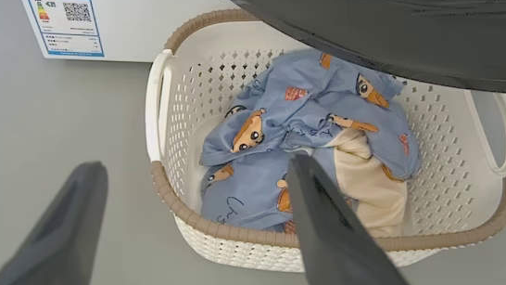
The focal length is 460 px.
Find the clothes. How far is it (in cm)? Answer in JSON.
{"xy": [303, 129], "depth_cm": 38.6}
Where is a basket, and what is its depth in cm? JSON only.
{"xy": [248, 251], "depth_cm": 32.4}
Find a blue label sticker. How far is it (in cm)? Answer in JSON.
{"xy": [63, 19], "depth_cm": 45.9}
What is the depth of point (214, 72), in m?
0.445
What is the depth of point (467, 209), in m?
0.354
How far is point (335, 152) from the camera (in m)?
0.381
